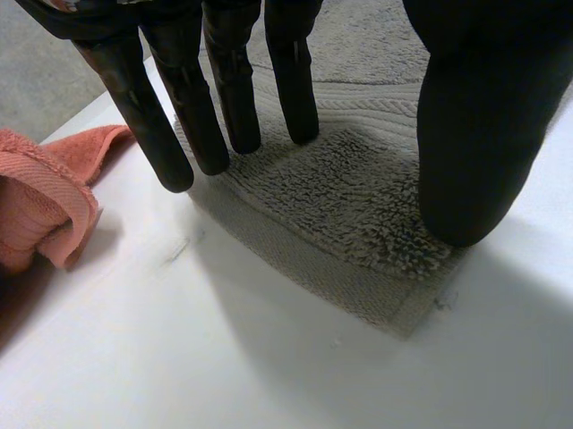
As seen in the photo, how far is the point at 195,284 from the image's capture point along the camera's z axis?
16.2cm

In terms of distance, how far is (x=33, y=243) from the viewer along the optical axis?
0.661 ft

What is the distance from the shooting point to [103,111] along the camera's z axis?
0.500 meters

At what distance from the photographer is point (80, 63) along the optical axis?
1.930 ft

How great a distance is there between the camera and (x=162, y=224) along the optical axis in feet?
0.647

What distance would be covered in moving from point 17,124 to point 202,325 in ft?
2.105

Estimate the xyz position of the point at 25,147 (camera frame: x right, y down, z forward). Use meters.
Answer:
(-0.121, -0.032, 0.160)

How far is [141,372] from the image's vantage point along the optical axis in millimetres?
143

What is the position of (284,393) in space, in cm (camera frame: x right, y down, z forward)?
(-0.1, 6.1, 12.1)

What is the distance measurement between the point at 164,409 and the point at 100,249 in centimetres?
11.0

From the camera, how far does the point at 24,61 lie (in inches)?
21.86

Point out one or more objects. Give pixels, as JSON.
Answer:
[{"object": "towel", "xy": [349, 197]}]

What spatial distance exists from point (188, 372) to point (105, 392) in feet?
0.125

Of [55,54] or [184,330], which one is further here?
[55,54]

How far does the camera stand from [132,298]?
0.170 meters

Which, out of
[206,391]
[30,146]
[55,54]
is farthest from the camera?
[55,54]

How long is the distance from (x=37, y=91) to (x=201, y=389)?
2.136 ft

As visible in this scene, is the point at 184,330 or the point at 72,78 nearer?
the point at 184,330
